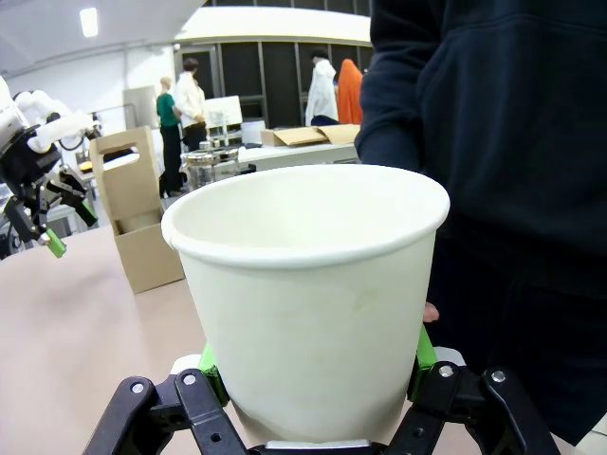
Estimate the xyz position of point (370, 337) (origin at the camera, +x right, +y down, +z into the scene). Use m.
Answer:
(0.016, 0.025, 0.079)

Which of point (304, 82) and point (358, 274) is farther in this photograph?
point (304, 82)

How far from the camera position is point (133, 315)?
0.41 m

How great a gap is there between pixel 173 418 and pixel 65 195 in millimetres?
472

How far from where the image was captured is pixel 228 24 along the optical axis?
522.0cm

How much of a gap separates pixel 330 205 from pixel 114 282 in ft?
1.58

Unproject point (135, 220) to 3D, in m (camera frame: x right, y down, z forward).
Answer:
(-0.282, -0.024, 0.533)

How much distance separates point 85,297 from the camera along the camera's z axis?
0.45 metres

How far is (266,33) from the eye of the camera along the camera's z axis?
5.58 meters

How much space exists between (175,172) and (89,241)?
4.07 metres

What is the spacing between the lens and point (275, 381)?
84 millimetres

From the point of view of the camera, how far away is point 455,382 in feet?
0.29

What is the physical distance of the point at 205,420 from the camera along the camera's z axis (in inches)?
3.06

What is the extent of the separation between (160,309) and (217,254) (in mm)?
396

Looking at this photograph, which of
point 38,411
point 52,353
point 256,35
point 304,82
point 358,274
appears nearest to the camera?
point 358,274

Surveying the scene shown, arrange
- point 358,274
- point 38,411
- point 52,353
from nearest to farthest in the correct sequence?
point 358,274
point 38,411
point 52,353

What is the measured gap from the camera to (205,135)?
4111mm

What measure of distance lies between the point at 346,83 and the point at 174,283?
4.24 meters

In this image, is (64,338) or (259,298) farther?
(64,338)

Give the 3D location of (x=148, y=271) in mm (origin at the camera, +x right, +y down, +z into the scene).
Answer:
(-222, 53, 460)

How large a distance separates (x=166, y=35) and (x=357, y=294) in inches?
243.12

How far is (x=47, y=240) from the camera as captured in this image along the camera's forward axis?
36.0 centimetres

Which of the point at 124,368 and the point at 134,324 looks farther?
the point at 134,324
